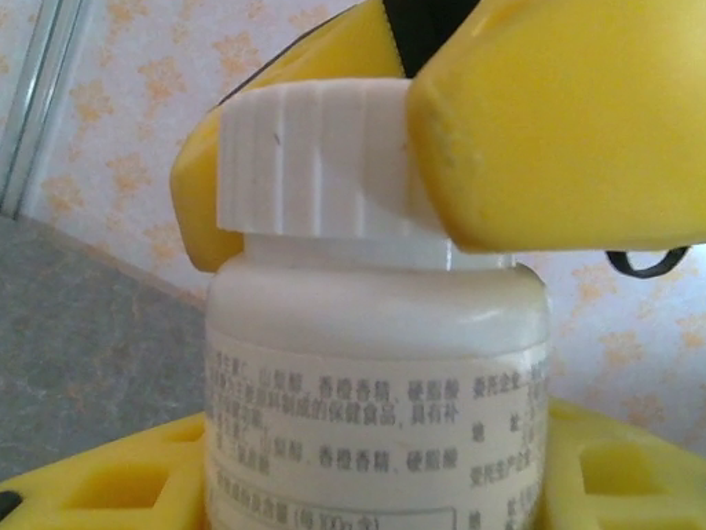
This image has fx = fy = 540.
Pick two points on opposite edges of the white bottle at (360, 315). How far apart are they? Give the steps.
Actual span ≈ 3.8 cm
Opposite edges: (207, 315), (547, 315)
Span in the image = 547 - 207 = 340 px
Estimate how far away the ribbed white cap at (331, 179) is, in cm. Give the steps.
Actual span ≈ 1.5 cm
Opposite edges: (331, 80), (331, 237)
Span in the image = 237 - 80 = 157 px
Distance from the camera = focal length · actual span / span in the image = 540 · 1.5 / 157 = 5.2 cm
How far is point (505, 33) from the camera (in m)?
0.047
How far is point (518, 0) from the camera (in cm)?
5.2
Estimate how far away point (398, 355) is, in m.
0.052
